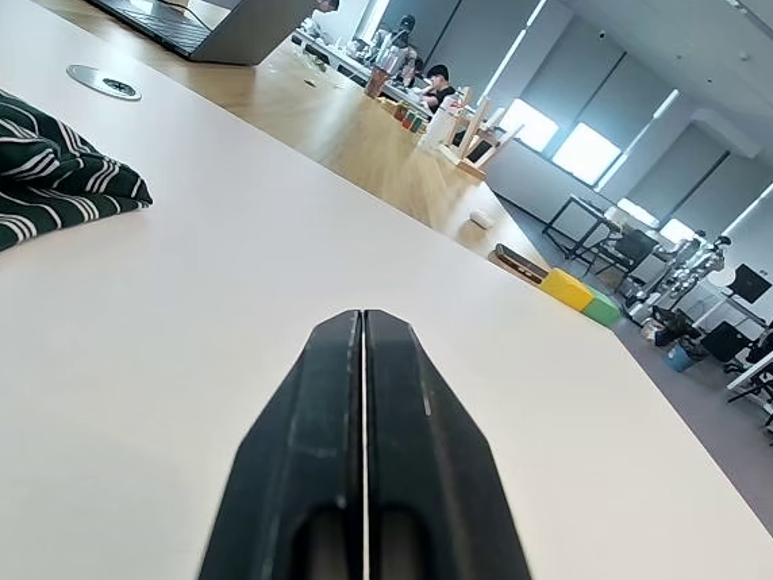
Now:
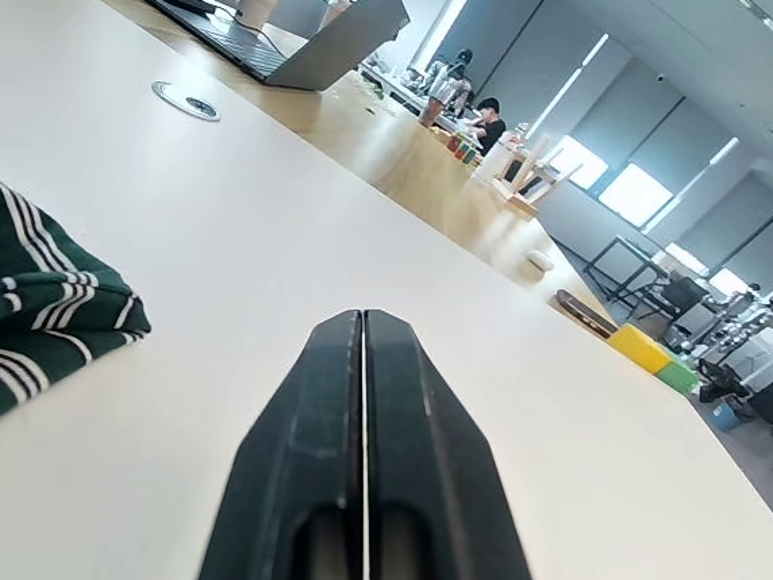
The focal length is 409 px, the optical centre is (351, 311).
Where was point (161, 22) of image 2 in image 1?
[75, 4]
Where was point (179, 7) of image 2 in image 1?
out of view
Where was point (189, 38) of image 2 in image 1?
[106, 19]
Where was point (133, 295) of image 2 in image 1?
moved
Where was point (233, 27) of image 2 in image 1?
[155, 5]
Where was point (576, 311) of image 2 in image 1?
[512, 262]
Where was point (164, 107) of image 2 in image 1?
[78, 89]
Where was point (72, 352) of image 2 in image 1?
moved
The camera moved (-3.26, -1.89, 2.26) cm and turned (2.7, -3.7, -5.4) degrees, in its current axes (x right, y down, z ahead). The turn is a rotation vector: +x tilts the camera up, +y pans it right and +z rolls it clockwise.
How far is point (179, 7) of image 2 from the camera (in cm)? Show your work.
Same point in image 1: out of view, so can't triangulate
Estimated depth ~ 68.1 cm
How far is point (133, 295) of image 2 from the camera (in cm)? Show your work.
Same point in image 1: it moved, so can't triangulate
Estimated depth ~ 15.7 cm
